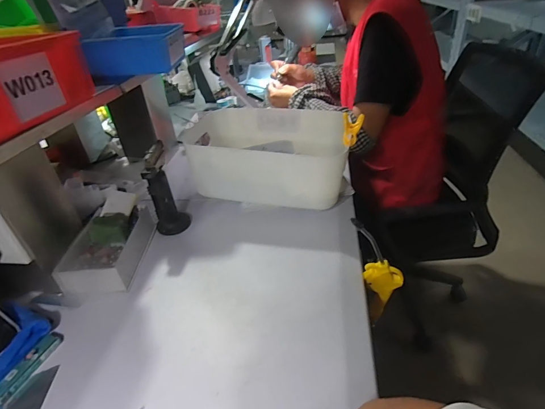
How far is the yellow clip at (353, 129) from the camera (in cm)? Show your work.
Edge pixels: (348, 112), (347, 147)
True span ≈ 5.9 cm
Span in pixels = sqrt((348 - 347)^2 + (147 - 112)^2) = 35 px
Focal length ≈ 330 px
Distance from the camera = focal length * true span / span in pixels = 330 * 5.9 / 35 = 55.6 cm
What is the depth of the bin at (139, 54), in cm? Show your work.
Edge pixels: (83, 53), (184, 45)
True span ≈ 19.5 cm
Span in pixels = sqrt((184 - 83)^2 + (53 - 45)^2) = 101 px
Distance from the camera = focal length * true span / span in pixels = 330 * 19.5 / 101 = 63.7 cm
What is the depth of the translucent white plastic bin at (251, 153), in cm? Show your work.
Edge pixels: (180, 139), (347, 152)
True span ≈ 33.6 cm
Span in pixels = sqrt((347 - 180)^2 + (152 - 139)^2) = 168 px
Distance from the camera = focal length * true span / span in pixels = 330 * 33.6 / 168 = 66.0 cm
